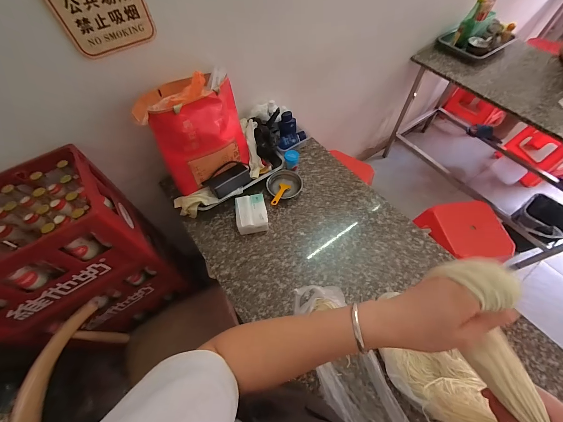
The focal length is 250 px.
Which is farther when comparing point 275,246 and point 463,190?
point 463,190

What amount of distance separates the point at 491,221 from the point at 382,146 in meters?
0.901

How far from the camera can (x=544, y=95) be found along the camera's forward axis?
110.9 centimetres

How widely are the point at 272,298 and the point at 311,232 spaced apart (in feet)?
0.776

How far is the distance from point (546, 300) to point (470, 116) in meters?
1.447

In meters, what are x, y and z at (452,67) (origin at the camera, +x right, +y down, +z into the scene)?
(0.855, -0.718, 1.241)

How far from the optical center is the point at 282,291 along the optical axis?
27.28 inches

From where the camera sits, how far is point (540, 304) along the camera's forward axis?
1.306m

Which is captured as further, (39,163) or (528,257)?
(528,257)

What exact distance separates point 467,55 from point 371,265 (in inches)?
49.93

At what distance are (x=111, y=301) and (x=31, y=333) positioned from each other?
19.9cm

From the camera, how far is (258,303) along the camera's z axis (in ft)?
2.236

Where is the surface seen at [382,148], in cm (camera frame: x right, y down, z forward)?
(73.3, -45.6, 180.2)

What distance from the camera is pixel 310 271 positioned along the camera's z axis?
2.376ft

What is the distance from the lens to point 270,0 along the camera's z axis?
0.892 metres

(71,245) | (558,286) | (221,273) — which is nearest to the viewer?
(71,245)

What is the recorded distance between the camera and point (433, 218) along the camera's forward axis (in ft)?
3.733

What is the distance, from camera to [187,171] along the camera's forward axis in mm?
727

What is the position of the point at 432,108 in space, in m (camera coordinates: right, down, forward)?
(1.138, -0.775, 1.872)

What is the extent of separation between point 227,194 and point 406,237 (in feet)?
1.925

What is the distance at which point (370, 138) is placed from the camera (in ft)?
5.741

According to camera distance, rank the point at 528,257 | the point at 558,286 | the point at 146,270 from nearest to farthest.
the point at 146,270 → the point at 558,286 → the point at 528,257

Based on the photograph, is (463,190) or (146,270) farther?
(463,190)
